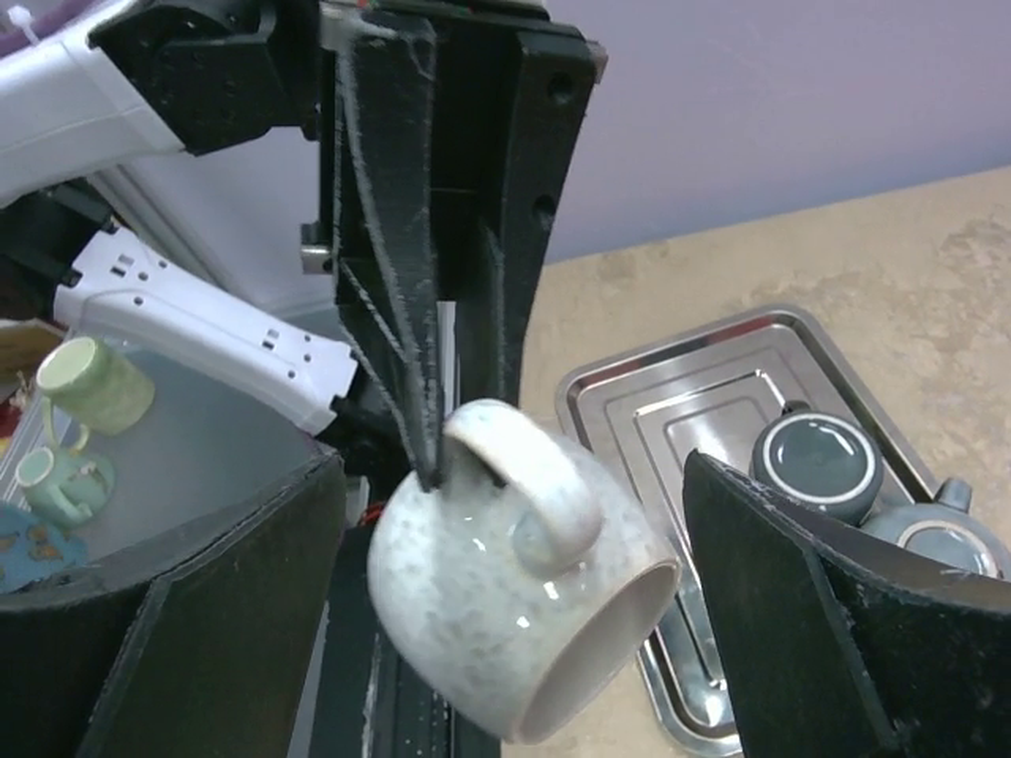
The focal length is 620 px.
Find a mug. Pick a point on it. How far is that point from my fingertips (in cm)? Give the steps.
Where the fingertips would meet: pixel (512, 463), depth ~ 14.9 cm
Mug: pixel (525, 577), depth ~ 16.9 cm
Ahead = object depth - fingertip depth = 16.9 - 14.9 = 2.0 cm
Right of the fingertips ~ 0.3 cm
Down from the fingertips ~ 3.3 cm
Total distance = sqrt(ahead**2 + right**2 + down**2) = sqrt(2.0**2 + 0.3**2 + 3.3**2) = 3.9 cm
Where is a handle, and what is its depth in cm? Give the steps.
Pixel: (563, 525)
Edges: (480, 400), (577, 561)
Size in pixels = sqrt((577 - 480)**2 + (561 - 400)**2) = 188 px
Actual size ~ 5.0 cm
Depth = focal length * actual size / size in pixels = 620 * 5.0 / 188 = 16.5 cm
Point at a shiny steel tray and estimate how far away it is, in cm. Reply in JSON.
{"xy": [703, 390], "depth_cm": 58.2}
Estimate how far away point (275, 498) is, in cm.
10.9
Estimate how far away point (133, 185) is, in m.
0.661
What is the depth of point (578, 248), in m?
0.758
